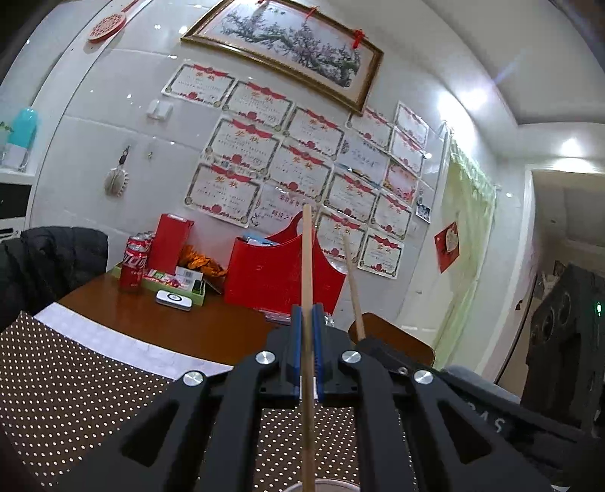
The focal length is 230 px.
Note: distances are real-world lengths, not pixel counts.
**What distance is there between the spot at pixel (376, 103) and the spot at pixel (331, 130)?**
about 35.6 centimeters

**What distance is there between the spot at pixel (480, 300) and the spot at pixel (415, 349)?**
about 149.9 centimeters

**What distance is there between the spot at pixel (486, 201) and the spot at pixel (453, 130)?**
about 71.8 centimeters

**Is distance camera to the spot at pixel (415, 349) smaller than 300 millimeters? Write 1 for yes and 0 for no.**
0

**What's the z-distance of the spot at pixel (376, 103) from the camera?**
about 100.4 centimeters

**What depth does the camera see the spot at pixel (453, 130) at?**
about 127.2 centimeters

